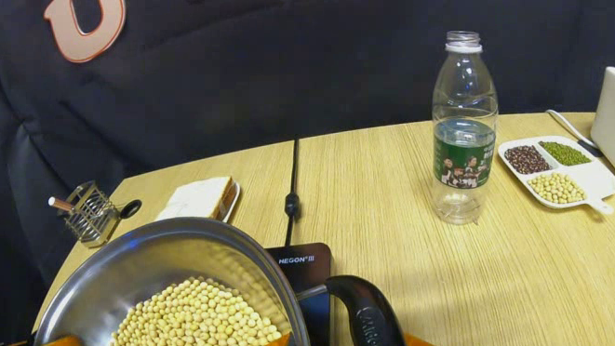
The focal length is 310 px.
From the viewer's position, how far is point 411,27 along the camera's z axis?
479mm

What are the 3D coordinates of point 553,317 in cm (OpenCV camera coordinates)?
(21.9, 14.1, 16.8)

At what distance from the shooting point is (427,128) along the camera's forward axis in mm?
504

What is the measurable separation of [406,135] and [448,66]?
28.3cm

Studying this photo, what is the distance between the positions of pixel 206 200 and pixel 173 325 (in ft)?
0.73

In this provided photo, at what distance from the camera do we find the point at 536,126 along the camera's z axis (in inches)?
16.95

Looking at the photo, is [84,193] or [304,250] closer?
[304,250]

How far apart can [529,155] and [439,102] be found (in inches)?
9.38

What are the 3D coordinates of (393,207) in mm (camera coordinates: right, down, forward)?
(106, 48, 357)

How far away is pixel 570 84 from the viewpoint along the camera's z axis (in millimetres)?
468

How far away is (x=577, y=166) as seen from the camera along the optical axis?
0.973 ft

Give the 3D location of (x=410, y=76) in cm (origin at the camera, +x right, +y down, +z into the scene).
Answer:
(19.7, -22.2, 54.0)

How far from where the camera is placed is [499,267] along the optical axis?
23.8 centimetres

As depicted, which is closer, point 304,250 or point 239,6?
point 304,250

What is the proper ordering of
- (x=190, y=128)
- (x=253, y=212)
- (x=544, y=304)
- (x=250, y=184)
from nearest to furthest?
1. (x=544, y=304)
2. (x=253, y=212)
3. (x=250, y=184)
4. (x=190, y=128)

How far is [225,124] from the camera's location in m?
0.63

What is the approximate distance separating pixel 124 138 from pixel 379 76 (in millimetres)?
611

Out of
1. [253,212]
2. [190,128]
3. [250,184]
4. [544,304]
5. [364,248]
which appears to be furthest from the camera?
[190,128]

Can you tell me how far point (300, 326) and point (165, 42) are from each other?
61.8cm

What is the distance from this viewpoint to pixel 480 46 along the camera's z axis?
8.00 inches

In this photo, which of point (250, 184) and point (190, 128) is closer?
point (250, 184)

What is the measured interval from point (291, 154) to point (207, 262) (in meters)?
0.35

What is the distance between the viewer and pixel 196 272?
0.709 feet
